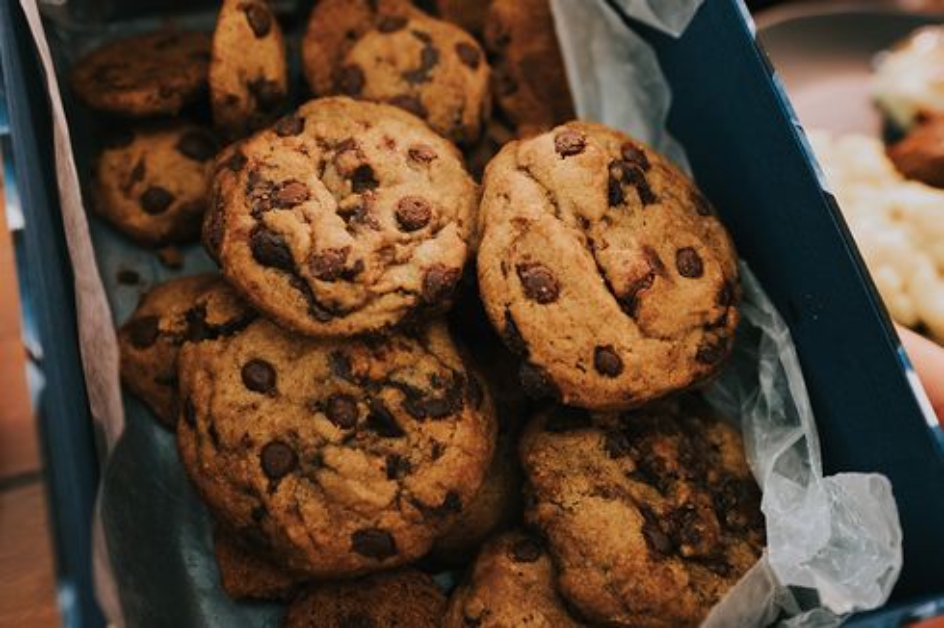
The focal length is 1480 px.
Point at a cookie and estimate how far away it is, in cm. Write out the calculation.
Position in the image: (336, 442)
Edge pixels: (178, 426), (486, 461)
Apparent size = sqrt((486 - 178)^2 + (461 - 426)^2) = 310 px
Actual size: about 7.5 cm
Distance = focal length * actual size / apparent size = 1480 * 7.5 / 310 = 35.8 cm
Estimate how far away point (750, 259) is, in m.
0.404
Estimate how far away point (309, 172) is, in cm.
36.6
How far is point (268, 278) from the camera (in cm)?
35.1
